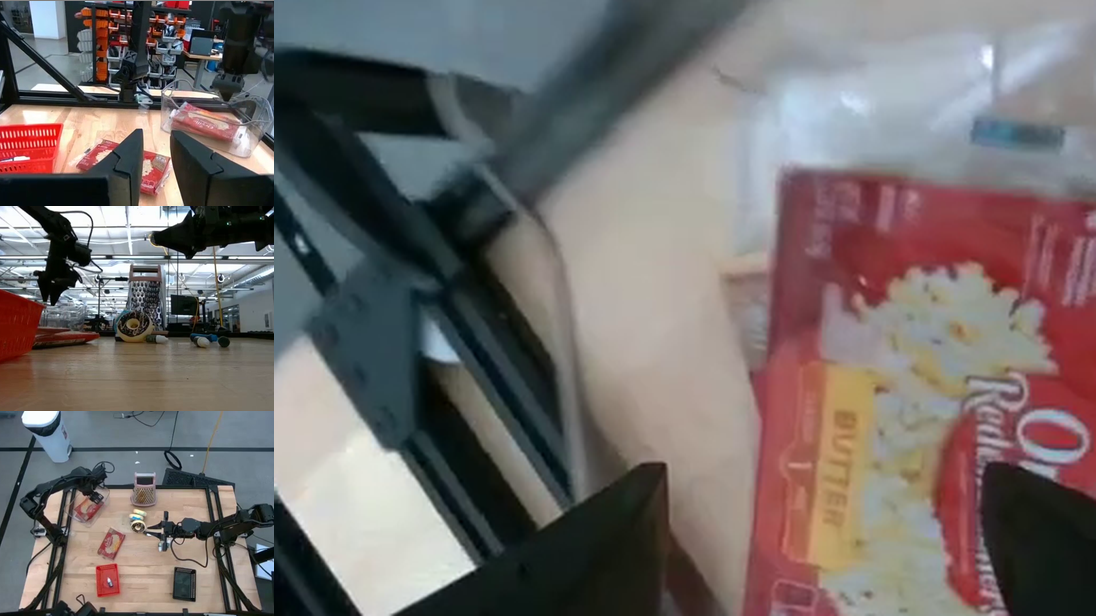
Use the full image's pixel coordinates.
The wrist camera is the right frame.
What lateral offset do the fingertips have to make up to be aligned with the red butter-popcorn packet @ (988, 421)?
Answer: 4.7 cm to the right.
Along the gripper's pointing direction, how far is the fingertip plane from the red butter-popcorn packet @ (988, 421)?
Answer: 6.2 cm.
